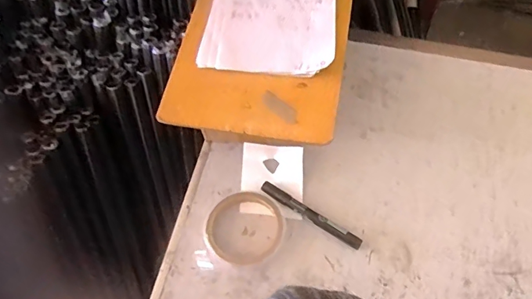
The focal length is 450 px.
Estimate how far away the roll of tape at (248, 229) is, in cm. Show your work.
Edge pixels: (204, 229), (283, 229)
Real size across the view: about 9.5 cm
Size in the image = 283 - 204 = 79 px
Distance = focal length * real size / size in the image = 450 * 9.5 / 79 = 54.1 cm
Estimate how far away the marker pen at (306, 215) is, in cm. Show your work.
Edge pixels: (262, 185), (361, 246)
Real size across the view: about 14.3 cm
Size in the image = sqrt((361 - 262)^2 + (246 - 185)^2) = 116 px
Distance = focal length * real size / size in the image = 450 * 14.3 / 116 = 55.5 cm
